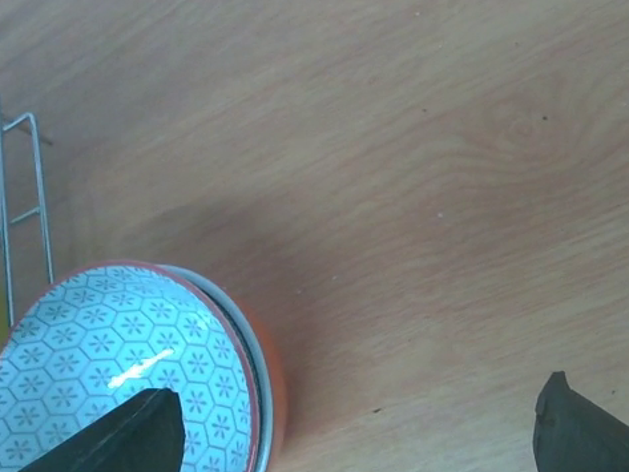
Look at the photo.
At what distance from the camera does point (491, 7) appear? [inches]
9.3 inches
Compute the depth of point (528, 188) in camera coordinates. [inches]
8.5 inches
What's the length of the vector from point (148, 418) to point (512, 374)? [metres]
0.168 metres
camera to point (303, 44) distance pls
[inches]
10.9 inches
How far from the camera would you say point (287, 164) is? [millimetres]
271 millimetres
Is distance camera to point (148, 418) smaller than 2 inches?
no
